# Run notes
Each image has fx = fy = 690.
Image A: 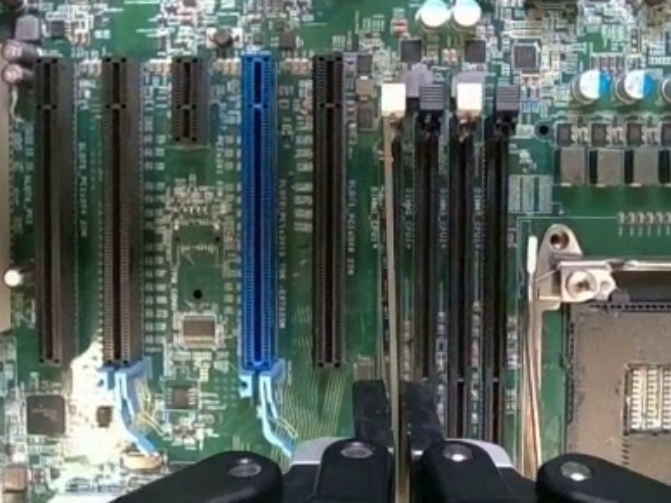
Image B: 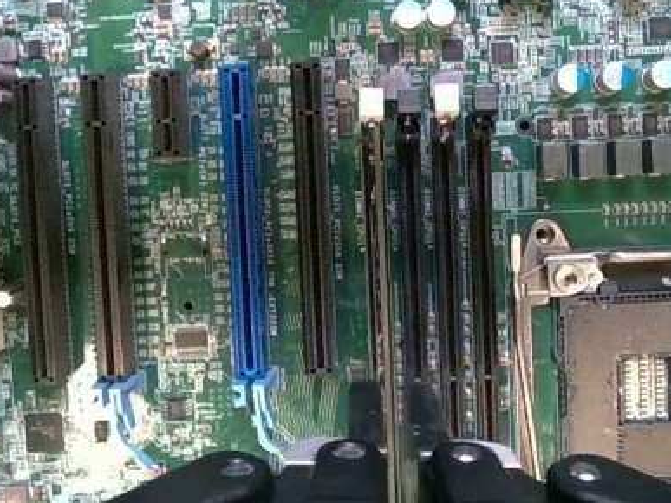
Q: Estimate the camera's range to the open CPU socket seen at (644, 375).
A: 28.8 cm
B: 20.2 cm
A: B
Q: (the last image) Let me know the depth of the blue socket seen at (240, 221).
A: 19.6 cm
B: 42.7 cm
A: A
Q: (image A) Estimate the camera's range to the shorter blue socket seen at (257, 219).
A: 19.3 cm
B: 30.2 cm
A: A
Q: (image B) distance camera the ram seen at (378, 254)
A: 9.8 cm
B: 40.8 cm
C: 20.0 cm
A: C
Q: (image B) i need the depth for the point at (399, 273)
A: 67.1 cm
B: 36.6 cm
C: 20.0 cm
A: C
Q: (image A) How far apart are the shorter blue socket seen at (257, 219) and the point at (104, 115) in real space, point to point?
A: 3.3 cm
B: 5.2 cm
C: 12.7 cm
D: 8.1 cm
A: B
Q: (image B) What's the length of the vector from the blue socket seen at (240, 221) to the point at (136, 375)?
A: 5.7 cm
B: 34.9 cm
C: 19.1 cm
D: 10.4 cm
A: A
